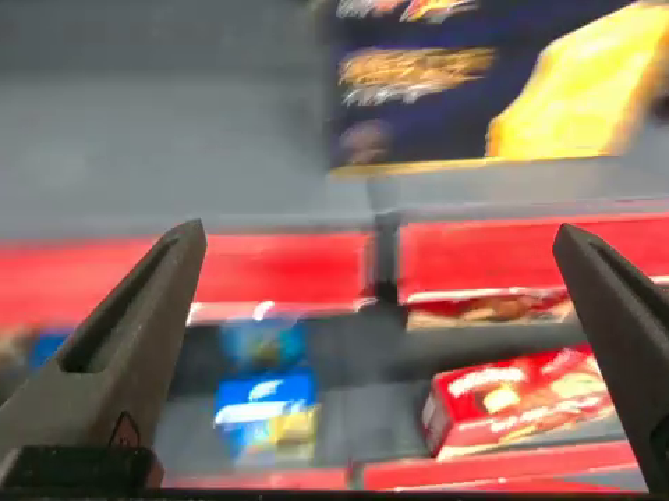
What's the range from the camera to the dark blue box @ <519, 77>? 21.0 centimetres.
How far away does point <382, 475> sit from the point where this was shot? 54.4 centimetres.
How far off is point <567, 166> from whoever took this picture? 24.6 centimetres.
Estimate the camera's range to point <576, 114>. 22.7 centimetres.
